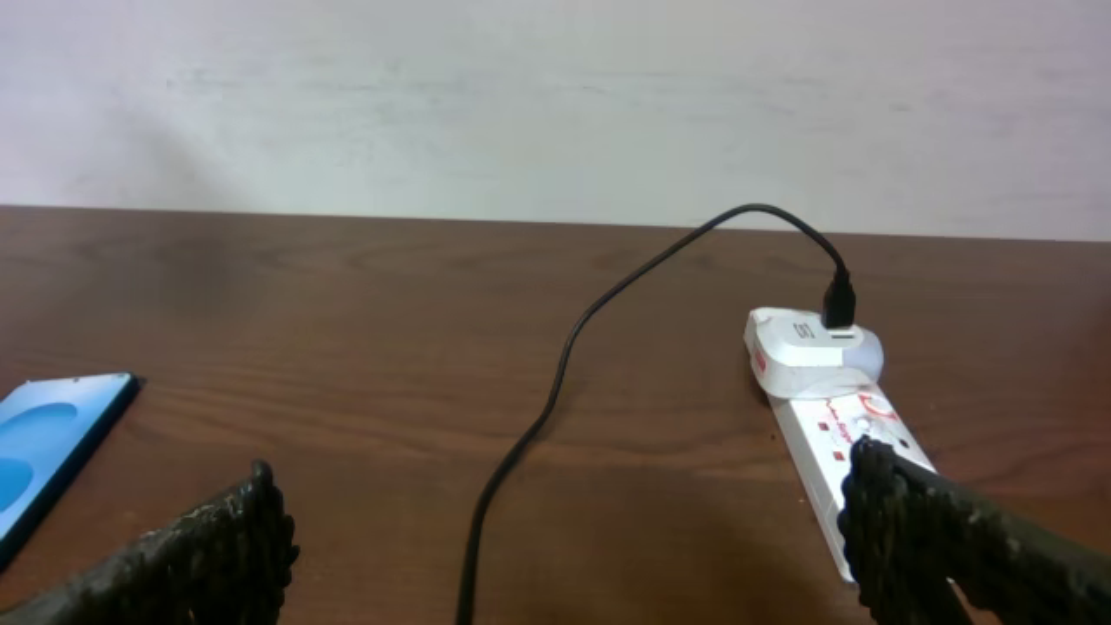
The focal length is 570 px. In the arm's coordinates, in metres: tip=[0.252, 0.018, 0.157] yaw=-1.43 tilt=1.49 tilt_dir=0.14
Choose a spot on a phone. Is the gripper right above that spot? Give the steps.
Phone: at (59, 414)
Spot straight below the gripper: below the picture
Offset right in the picture ≈ -0.302 m
Offset up in the picture ≈ 0.201 m
Picture right, in the arm's axes = (cos(yaw), sin(yaw)) = (cos(-1.43), sin(-1.43)) = (0.140, -0.990)
Picture up, in the arm's axes = (-sin(yaw), cos(yaw)) = (0.990, 0.140)
Move = offset right × picture right + offset up × picture up = -0.302 × (0.140, -0.990) + 0.201 × (0.990, 0.140) = (0.157, 0.327) m
Target = tip + move = (0.252, 0.018) + (0.157, 0.327) = (0.409, 0.345) m
Distance to move = √(0.157² + 0.327²) = 0.363 m
Lined up (within 0.02 m)? 0.363 ≥ 0.02, so no
